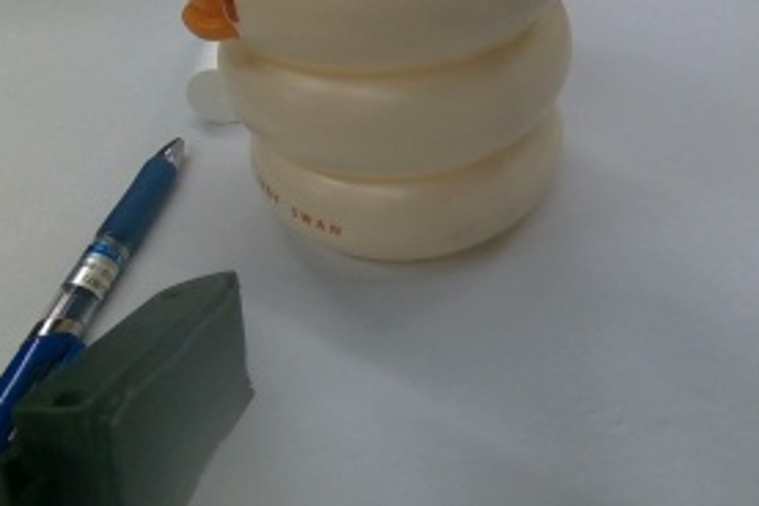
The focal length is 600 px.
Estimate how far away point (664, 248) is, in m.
0.187
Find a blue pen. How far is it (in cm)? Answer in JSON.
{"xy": [53, 345], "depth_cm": 16.1}
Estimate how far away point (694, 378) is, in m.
0.156
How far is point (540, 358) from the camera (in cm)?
16.2
